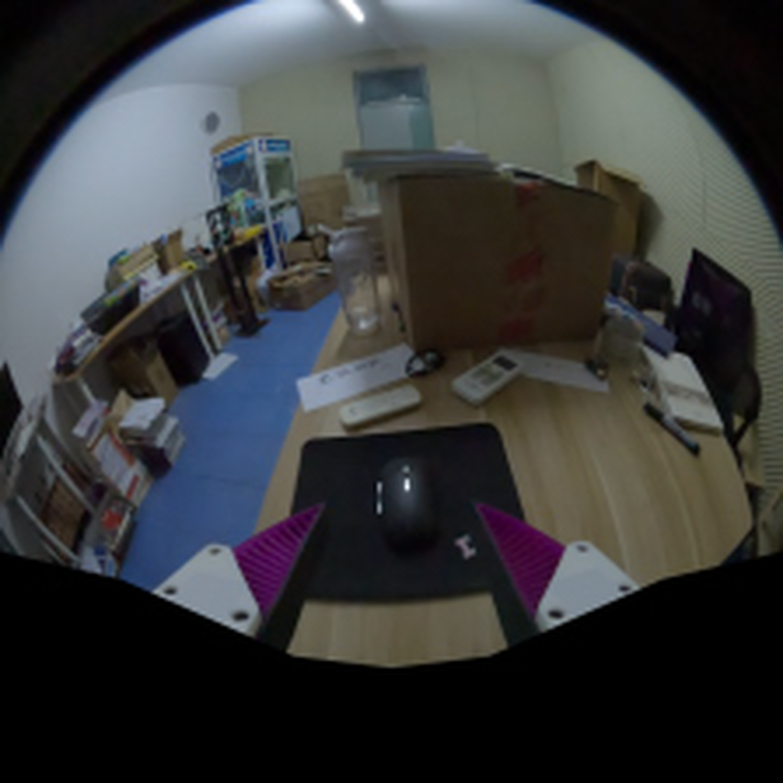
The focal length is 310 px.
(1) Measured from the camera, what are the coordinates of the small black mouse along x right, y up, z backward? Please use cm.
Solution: (1.5, -10.1, -28.7)
